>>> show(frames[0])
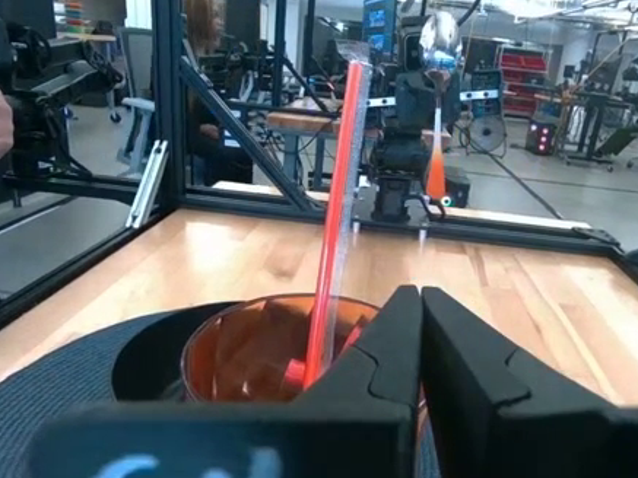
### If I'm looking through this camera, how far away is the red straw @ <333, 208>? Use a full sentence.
Measured from the camera, the red straw @ <333, 208> is 22.3 cm away.

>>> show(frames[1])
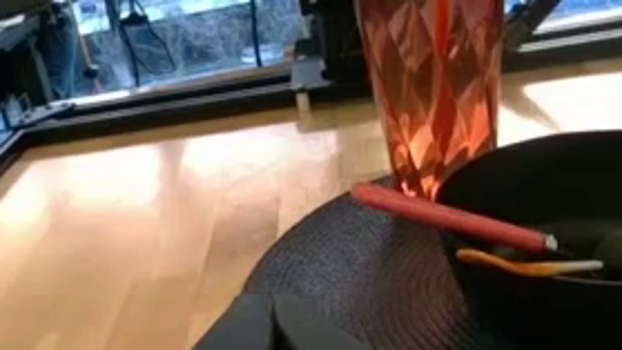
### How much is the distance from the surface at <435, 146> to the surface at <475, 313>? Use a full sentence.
A straight line from the surface at <435, 146> to the surface at <475, 313> would be 12.5 cm long.

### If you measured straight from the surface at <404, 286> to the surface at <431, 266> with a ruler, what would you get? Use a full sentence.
Going straight from the surface at <404, 286> to the surface at <431, 266> covers 2.6 cm.

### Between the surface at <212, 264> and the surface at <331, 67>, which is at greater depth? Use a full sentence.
Of the two, the surface at <212, 264> and the surface at <331, 67>, the farther is the surface at <331, 67>.

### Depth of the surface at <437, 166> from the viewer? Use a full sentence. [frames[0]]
The depth of the surface at <437, 166> is 70.6 cm.

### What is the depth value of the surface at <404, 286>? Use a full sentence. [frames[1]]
Seen from the camera, the surface at <404, 286> lies at a depth of 42.0 cm.

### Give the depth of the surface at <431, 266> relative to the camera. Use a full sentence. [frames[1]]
The surface at <431, 266> has a depth from the camera of 43.6 cm.

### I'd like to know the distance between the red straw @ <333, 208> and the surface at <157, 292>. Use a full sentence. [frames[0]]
The distance from the red straw @ <333, 208> to the surface at <157, 292> is 38.7 cm.

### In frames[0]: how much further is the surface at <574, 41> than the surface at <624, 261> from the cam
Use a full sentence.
The distance from the camera to the surface at <574, 41> minus the distance to the surface at <624, 261> comes out to 360.8 cm.

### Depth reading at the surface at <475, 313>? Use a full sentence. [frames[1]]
From the lens, the surface at <475, 313> is about 38.1 cm away.

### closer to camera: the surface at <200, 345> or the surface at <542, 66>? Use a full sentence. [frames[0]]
Of the two, the surface at <200, 345> and the surface at <542, 66>, the one nearest the camera is the surface at <200, 345>.

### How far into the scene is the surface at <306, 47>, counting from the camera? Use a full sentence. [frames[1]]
The distance between the lens and the surface at <306, 47> is 81.7 cm.

